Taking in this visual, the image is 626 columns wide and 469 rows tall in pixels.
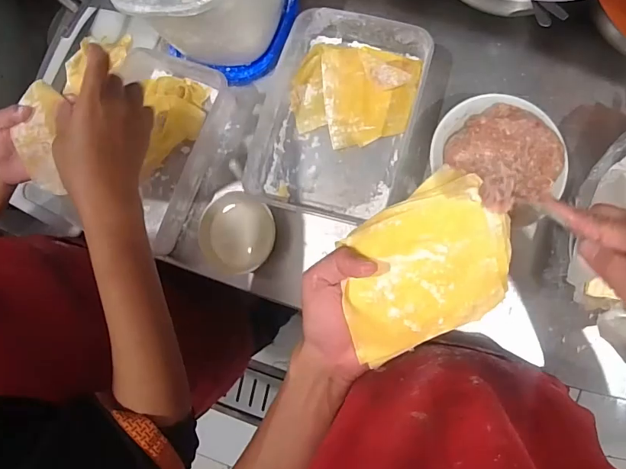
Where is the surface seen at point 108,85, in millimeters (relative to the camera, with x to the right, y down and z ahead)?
(-167, -117, 336)

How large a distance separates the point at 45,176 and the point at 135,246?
193 millimetres

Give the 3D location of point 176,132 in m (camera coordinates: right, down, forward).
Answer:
(-0.179, -0.128, 0.577)

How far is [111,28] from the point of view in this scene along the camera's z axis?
0.612 meters

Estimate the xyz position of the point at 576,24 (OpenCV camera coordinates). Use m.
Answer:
(0.368, -0.320, 0.563)

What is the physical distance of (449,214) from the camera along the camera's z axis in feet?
1.075

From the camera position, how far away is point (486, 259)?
33.3cm

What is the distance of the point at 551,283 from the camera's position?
1.652 ft

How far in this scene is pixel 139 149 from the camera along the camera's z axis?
349 millimetres

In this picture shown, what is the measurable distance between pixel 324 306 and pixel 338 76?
0.322 metres

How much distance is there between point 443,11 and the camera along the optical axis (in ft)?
2.026

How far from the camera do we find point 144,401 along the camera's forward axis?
1.141 ft

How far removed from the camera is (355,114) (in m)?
0.548

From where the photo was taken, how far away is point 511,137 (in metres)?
0.466
